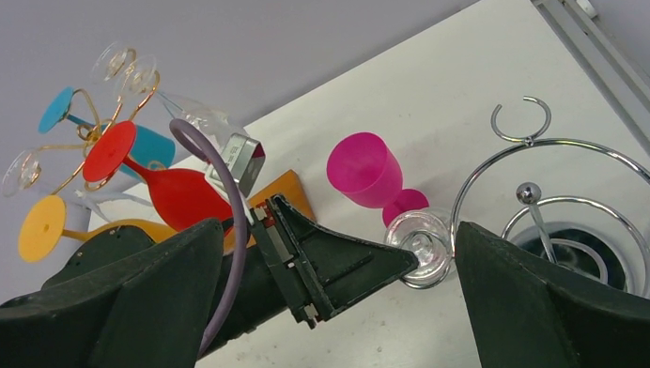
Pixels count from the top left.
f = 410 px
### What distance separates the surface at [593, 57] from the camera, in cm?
Looks like 58 cm.

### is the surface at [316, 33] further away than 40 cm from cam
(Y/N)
Y

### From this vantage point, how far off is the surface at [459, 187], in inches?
That's 23 in.

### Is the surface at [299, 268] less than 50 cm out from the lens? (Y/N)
Y

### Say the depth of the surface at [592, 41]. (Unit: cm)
Close to 59 cm.

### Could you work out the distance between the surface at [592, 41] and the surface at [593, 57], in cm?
About 3 cm, straight-line.

